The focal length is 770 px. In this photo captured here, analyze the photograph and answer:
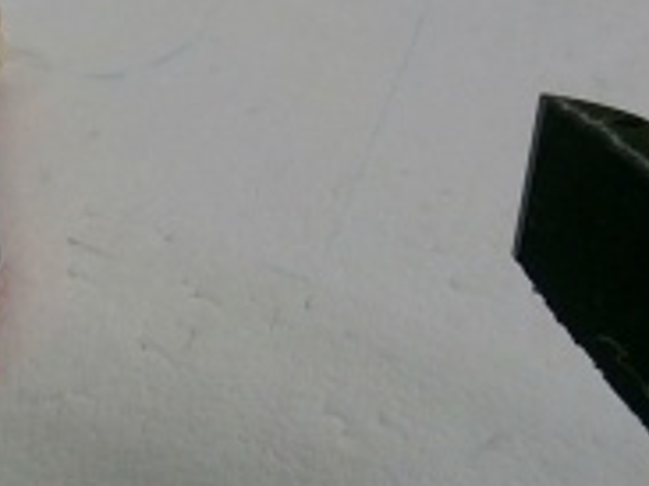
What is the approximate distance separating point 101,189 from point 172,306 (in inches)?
1.85

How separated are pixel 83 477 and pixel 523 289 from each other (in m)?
0.116

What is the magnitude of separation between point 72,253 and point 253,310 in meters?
0.051

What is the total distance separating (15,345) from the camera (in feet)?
0.584

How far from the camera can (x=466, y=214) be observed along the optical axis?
0.219m

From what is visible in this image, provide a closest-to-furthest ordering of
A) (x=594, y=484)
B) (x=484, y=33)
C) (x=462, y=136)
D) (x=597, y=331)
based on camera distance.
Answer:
(x=597, y=331) < (x=594, y=484) < (x=462, y=136) < (x=484, y=33)

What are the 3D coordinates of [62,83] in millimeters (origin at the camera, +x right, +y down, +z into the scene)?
(-87, -53, 243)

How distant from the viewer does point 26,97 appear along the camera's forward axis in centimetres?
23.7

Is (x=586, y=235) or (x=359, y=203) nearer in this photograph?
(x=586, y=235)

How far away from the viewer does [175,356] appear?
181 mm

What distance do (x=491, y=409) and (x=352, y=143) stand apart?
9.0 centimetres

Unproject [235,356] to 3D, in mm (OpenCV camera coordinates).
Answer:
(-21, 27, 183)

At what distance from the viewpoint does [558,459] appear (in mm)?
175

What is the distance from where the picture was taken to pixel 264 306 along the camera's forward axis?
19.3cm

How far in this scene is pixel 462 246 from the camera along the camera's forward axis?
21.2 cm

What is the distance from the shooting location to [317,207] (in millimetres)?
217

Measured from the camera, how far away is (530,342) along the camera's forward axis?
194 millimetres

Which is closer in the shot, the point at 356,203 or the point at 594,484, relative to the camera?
the point at 594,484

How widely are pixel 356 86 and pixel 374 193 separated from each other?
49 millimetres

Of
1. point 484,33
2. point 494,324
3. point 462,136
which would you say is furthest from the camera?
point 484,33

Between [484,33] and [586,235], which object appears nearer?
[586,235]

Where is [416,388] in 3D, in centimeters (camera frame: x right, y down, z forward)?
(2.0, 3.3, 18.3)

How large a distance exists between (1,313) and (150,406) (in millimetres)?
46
